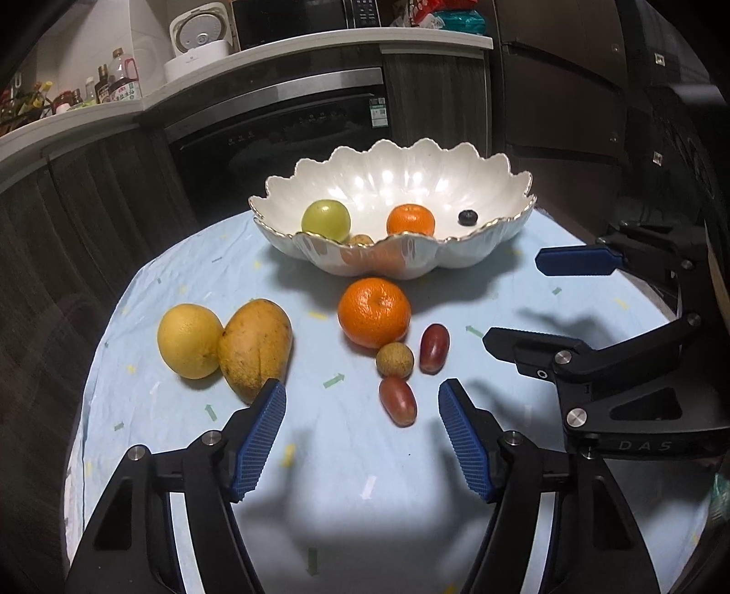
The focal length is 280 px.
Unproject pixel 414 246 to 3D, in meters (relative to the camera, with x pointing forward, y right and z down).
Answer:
(0.163, 0.031, -0.038)

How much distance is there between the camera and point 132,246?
422 mm

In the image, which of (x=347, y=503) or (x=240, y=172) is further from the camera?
(x=240, y=172)

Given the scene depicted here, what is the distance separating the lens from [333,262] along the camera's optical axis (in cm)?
19.1

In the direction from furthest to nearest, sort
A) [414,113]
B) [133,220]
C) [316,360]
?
[414,113], [133,220], [316,360]

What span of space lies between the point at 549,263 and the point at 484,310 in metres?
0.064

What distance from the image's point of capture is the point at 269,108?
535 millimetres

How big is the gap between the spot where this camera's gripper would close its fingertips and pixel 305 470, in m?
0.060

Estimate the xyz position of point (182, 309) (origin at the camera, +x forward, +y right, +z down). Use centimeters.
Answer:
(16.6, -12.4, 0.0)

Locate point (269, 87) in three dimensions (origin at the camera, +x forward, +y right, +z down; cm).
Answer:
(49.6, -22.4, -54.0)

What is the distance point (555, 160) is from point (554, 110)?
0.569 feet

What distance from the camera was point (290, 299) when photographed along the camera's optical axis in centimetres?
23.6

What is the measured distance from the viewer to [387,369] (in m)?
0.160

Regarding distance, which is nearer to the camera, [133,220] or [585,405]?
[585,405]

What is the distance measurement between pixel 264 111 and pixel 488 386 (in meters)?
0.733

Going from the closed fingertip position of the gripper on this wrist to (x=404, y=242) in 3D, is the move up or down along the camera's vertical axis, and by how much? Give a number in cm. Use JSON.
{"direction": "up", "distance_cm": 7.4}

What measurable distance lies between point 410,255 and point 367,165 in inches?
9.91

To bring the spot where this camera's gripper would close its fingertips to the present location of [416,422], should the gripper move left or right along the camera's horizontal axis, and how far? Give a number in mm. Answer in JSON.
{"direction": "right", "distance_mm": 31}

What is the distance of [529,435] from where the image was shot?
124 mm

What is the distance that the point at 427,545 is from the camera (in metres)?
0.095

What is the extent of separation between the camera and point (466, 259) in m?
0.189

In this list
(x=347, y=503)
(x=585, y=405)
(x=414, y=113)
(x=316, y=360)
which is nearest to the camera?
(x=585, y=405)

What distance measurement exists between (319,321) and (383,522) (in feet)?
0.487

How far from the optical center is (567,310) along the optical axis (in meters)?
0.178

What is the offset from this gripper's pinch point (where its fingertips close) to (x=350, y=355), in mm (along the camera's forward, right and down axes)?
(56, -8, -5)

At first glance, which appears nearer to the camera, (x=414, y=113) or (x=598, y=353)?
(x=598, y=353)

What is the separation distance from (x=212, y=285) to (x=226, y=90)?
575 mm
